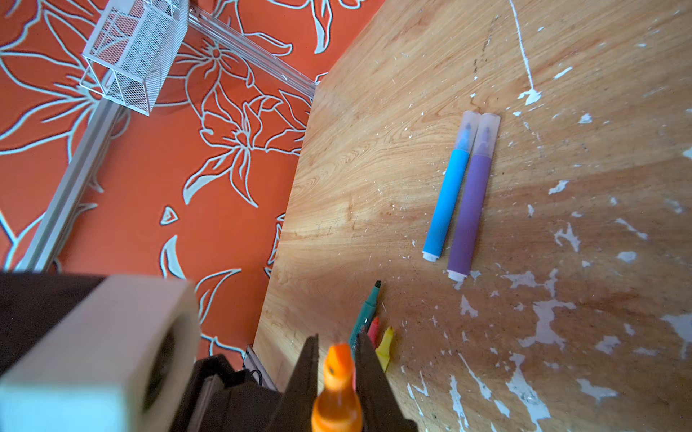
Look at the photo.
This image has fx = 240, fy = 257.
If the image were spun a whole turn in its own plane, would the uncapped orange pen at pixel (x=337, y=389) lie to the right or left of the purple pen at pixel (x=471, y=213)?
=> left
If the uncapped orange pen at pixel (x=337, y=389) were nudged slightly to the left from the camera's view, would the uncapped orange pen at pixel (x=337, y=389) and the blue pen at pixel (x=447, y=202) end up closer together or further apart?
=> further apart
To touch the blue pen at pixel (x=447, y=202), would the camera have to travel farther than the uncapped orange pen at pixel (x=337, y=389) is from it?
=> yes
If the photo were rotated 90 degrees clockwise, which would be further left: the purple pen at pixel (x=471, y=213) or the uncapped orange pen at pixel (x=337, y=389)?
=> the uncapped orange pen
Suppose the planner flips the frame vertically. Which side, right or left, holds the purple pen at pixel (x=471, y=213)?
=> right
